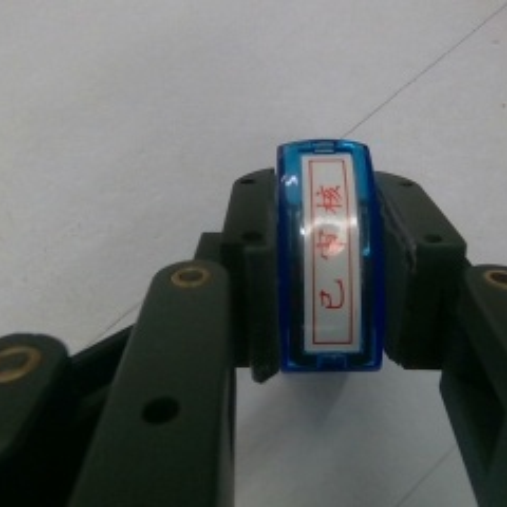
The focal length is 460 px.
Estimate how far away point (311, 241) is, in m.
0.086
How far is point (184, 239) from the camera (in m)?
0.142
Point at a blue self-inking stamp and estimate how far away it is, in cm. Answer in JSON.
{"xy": [330, 218], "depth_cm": 8.5}
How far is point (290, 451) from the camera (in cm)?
12.8
